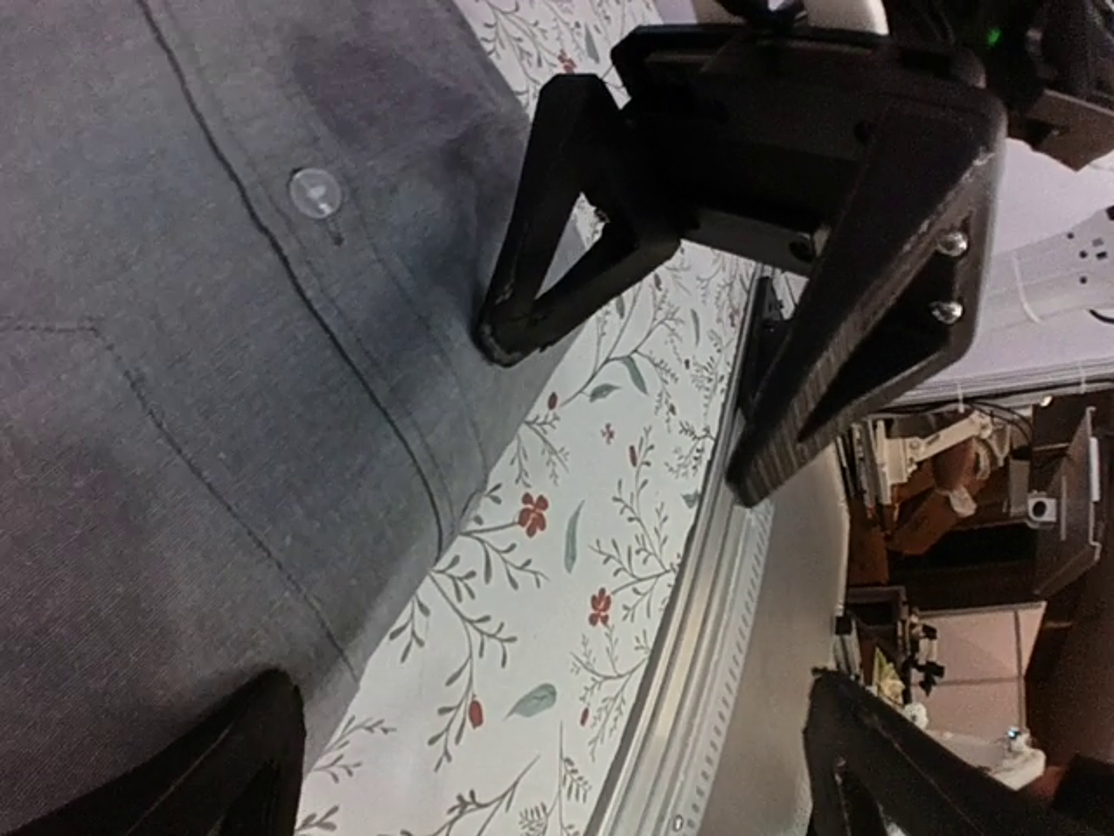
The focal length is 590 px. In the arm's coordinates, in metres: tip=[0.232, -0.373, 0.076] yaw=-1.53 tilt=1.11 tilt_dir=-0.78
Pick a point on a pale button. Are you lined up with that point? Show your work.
Pale button: at (315, 190)
Where the gripper would land if lowered vertically: (414, 679)
Offset right in the picture ≈ -0.028 m
Offset up in the picture ≈ 0.103 m
Picture right, in the arm's axes = (cos(yaw), sin(yaw)) = (cos(-1.53), sin(-1.53)) = (0.041, -0.999)
Picture up, in the arm's axes = (-sin(yaw), cos(yaw)) = (0.999, 0.041)
Move = offset right × picture right + offset up × picture up = -0.028 × (0.041, -0.999) + 0.103 × (0.999, 0.041) = (0.102, 0.032) m
Goal = tip + move = (0.232, -0.373) + (0.102, 0.032) = (0.334, -0.341) m
Distance to move = √(0.102² + 0.032²) = 0.107 m
Lined up (within 0.02 m)? 0.107 ≥ 0.02, so no
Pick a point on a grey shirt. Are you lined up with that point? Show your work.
Grey shirt: at (256, 418)
Where the gripper would land if lowered vertically: (414, 679)
Offset right in the picture ≈ -0.035 m
Offset up in the picture ≈ 0.050 m
Picture right, in the arm's axes = (cos(yaw), sin(yaw)) = (cos(-1.53), sin(-1.53)) = (0.041, -0.999)
Picture up, in the arm's axes = (-sin(yaw), cos(yaw)) = (0.999, 0.041)
Move = offset right × picture right + offset up × picture up = -0.035 × (0.041, -0.999) + 0.050 × (0.999, 0.041) = (0.049, 0.037) m
Goal = tip + move = (0.232, -0.373) + (0.049, 0.037) = (0.281, -0.336) m
Distance to move = √(0.049² + 0.037²) = 0.061 m
Lined up (within 0.02 m)? 0.061 ≥ 0.02, so no
